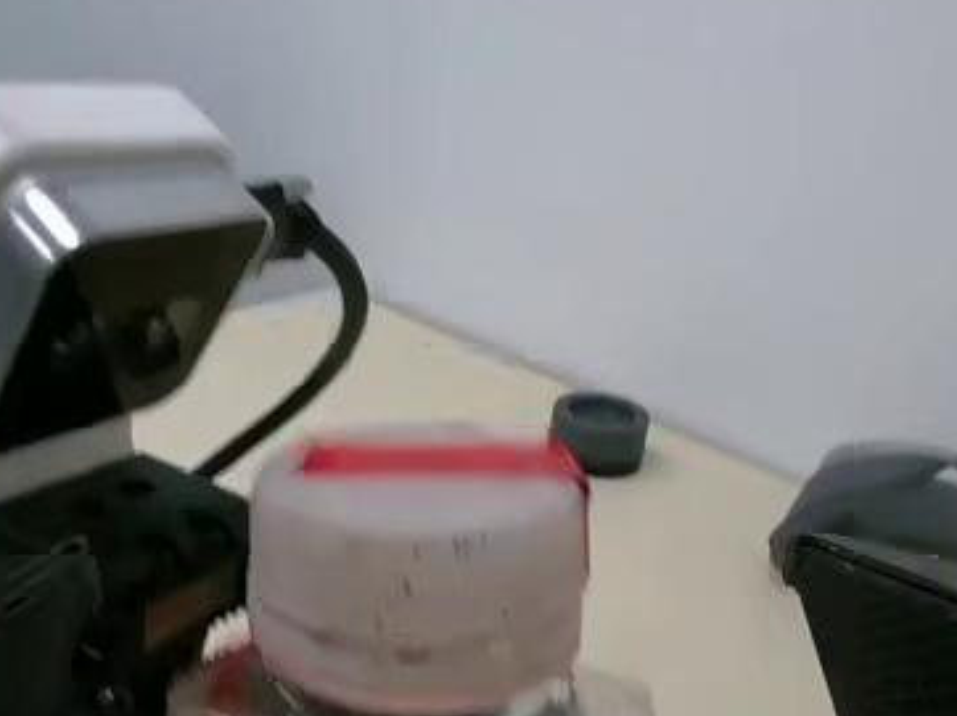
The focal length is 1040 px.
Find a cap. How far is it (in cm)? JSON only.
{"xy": [416, 556], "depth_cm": 9.8}
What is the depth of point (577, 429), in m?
0.637
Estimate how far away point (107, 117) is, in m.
0.131
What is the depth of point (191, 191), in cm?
13.5
